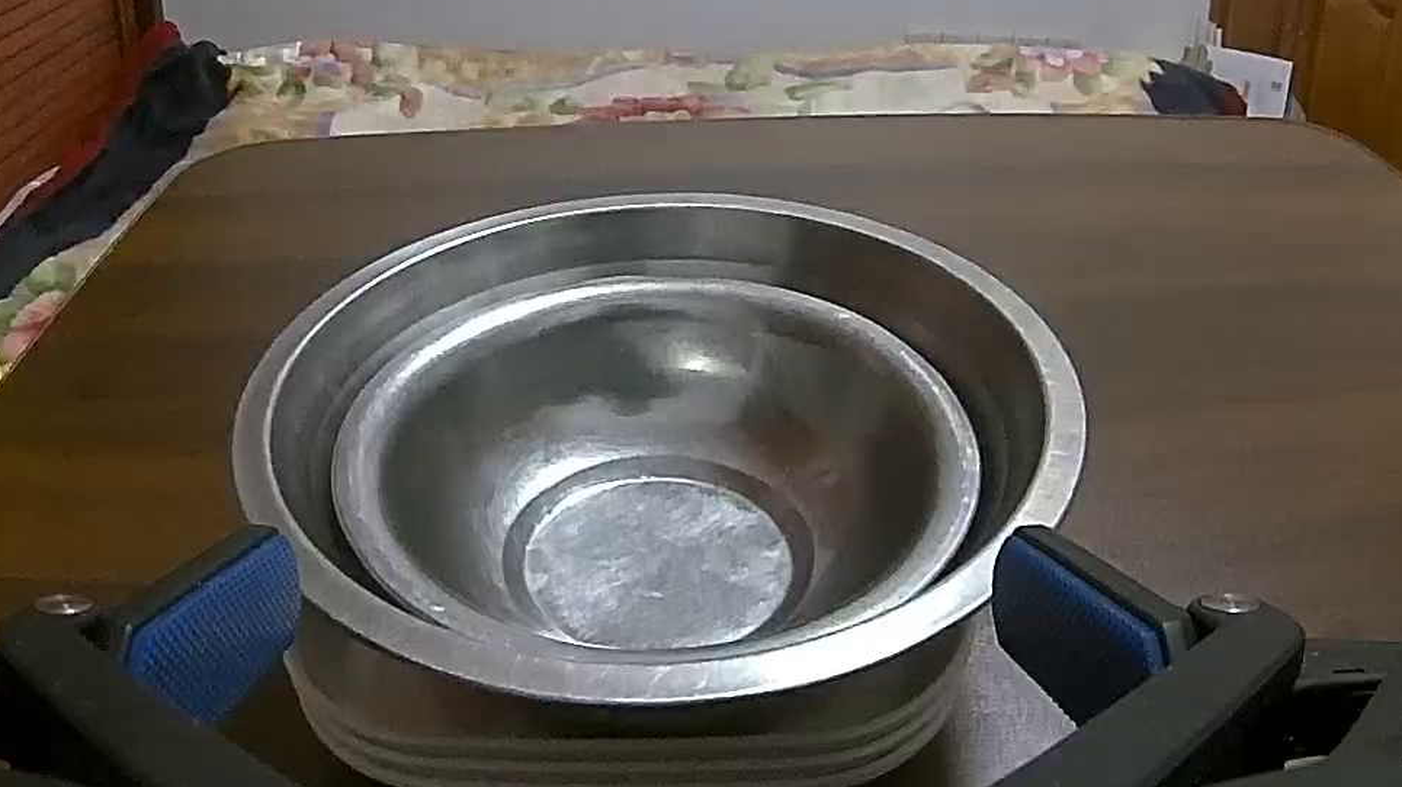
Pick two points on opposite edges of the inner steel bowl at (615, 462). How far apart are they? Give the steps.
Real size ≈ 12.9 cm
Edges: (332, 470), (977, 458)
Size in pixels = √((977 - 332)² + (470 - 458)²) = 645 px
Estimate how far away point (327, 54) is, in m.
1.426
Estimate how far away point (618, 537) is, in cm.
23.5
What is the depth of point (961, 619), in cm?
15.1
